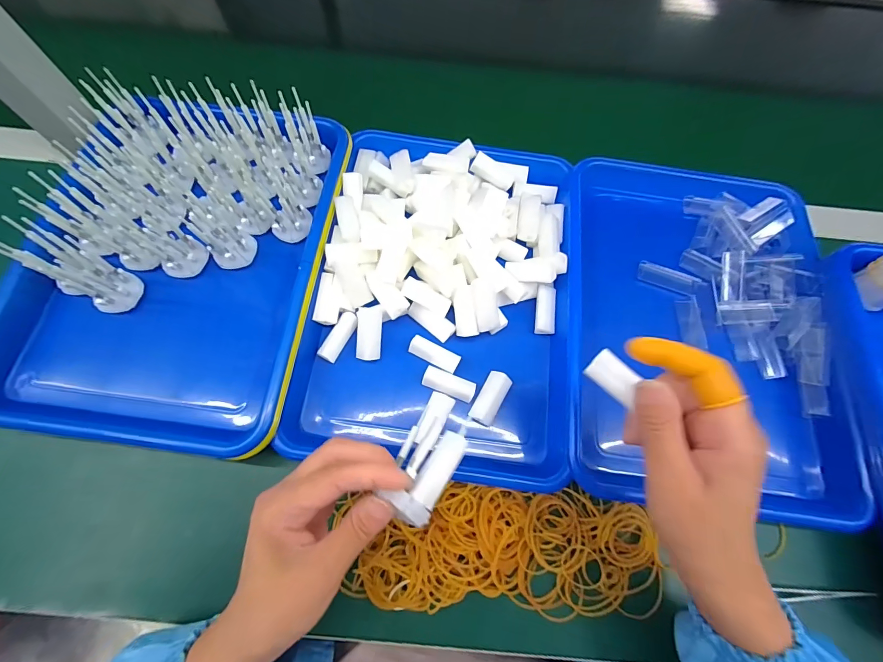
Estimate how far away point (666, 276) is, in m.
0.376
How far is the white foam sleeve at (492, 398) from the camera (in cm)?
32.8
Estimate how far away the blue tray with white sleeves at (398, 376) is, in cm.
34.8
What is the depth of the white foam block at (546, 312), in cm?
36.2
